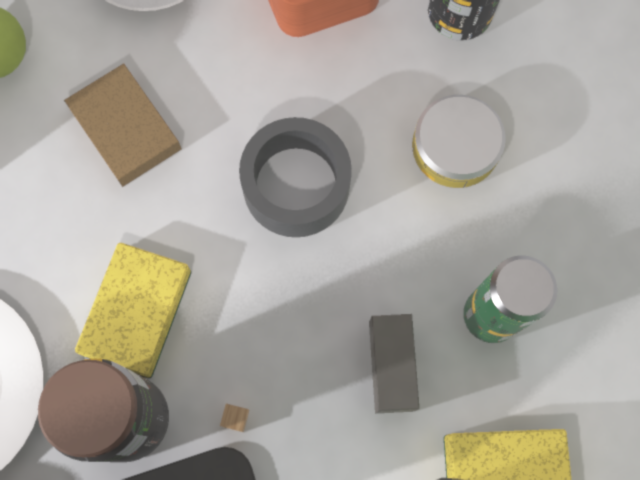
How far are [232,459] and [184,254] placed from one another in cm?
19.4

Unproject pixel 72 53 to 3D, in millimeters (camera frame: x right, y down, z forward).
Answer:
(-246, -186, 884)

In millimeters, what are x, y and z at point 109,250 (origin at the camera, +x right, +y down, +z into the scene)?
(-198, 10, 834)

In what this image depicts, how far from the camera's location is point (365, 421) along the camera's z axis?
2.618 feet

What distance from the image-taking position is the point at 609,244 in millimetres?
841

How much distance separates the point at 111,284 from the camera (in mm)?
800

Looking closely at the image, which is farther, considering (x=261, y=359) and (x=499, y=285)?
(x=261, y=359)

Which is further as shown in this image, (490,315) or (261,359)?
(261,359)

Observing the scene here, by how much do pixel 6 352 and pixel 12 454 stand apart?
0.09 m

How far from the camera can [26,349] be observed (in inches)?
31.29

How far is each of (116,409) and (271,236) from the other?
0.25 m

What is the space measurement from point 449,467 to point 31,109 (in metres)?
0.52

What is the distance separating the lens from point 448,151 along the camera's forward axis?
82.5cm

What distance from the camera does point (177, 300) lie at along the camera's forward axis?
80.6 centimetres

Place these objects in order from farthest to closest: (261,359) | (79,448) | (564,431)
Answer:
1. (261,359)
2. (564,431)
3. (79,448)

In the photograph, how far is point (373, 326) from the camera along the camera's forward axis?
78.1 centimetres

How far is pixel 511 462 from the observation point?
753 millimetres
